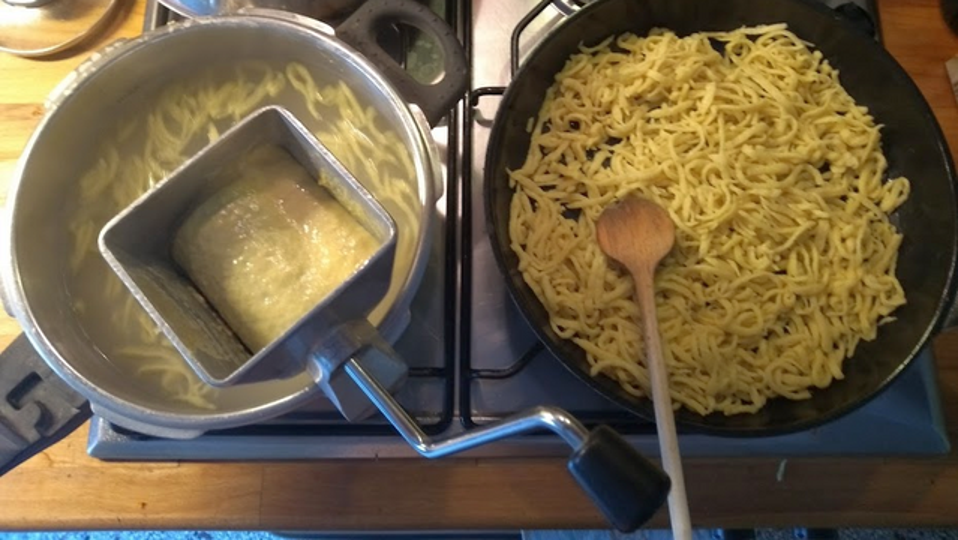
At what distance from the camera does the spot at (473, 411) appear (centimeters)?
63.8 cm.
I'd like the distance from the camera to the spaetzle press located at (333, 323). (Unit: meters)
0.501 m.
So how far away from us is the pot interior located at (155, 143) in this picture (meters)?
0.635 m.
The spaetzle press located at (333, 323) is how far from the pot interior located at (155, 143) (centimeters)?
20.3 cm.
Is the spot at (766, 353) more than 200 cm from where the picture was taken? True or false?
False.
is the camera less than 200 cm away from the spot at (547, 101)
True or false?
True.
